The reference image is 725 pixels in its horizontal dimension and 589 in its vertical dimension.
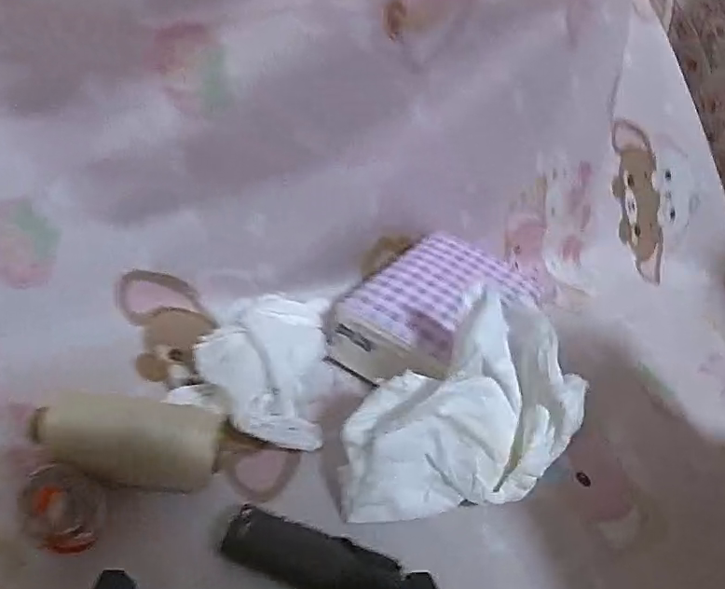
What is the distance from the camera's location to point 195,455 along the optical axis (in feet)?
0.45

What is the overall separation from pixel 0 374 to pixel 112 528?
72 millimetres

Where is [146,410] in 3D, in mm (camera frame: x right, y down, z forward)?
(-57, 30, 141)

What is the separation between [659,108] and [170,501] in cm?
31.1

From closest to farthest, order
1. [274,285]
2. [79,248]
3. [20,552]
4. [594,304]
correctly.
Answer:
[20,552] < [79,248] < [274,285] < [594,304]

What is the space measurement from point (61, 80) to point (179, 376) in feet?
0.35

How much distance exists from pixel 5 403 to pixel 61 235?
60mm

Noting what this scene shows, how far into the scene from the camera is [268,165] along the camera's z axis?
192mm

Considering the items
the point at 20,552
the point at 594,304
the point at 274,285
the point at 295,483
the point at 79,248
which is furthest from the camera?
the point at 594,304

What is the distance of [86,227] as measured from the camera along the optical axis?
0.18 meters

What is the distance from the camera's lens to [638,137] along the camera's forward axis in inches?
11.38

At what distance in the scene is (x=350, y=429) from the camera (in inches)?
6.03

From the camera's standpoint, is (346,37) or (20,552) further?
(346,37)

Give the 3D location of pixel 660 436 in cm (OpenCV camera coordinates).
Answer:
(12.4, 5.0, 20.8)

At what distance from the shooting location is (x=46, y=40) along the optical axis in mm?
143

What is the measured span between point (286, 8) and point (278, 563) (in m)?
0.16

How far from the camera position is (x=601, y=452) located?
193 mm

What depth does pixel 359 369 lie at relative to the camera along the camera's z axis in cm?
19.5

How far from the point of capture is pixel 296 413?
0.17m

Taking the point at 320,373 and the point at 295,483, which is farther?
the point at 320,373

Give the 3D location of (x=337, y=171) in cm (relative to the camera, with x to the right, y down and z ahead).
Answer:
(-0.8, -4.4, 20.2)

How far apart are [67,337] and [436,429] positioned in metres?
0.12

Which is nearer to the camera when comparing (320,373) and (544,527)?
(544,527)
